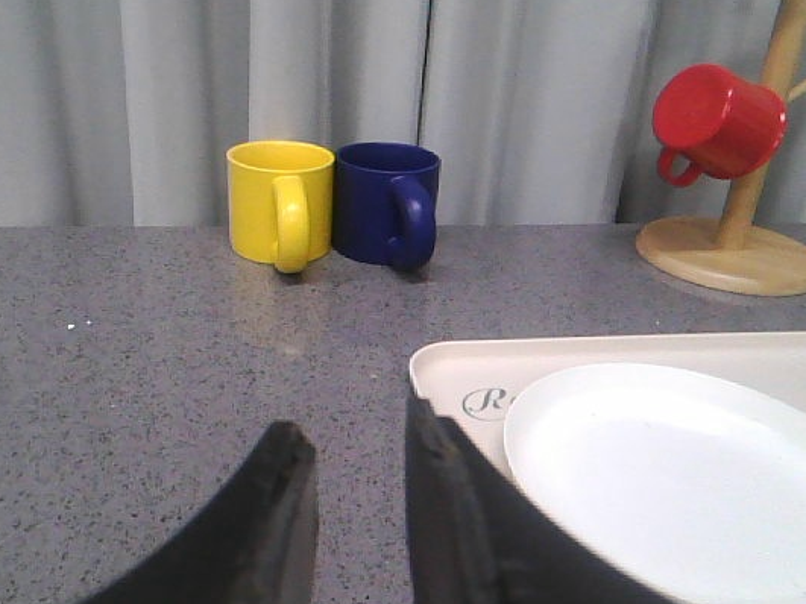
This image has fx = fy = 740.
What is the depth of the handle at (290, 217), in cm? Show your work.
Actual span ≈ 7.4 cm
Endpoints: (290, 176), (292, 272)
Span in pixels = √((292 - 290)² + (272 - 176)²) = 96 px
Distance from the camera = focal length · actual span / span in pixels = 740 · 7.4 / 96 = 57.0 cm
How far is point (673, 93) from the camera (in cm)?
57.5
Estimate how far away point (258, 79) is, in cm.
63.5
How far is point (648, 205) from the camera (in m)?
0.751
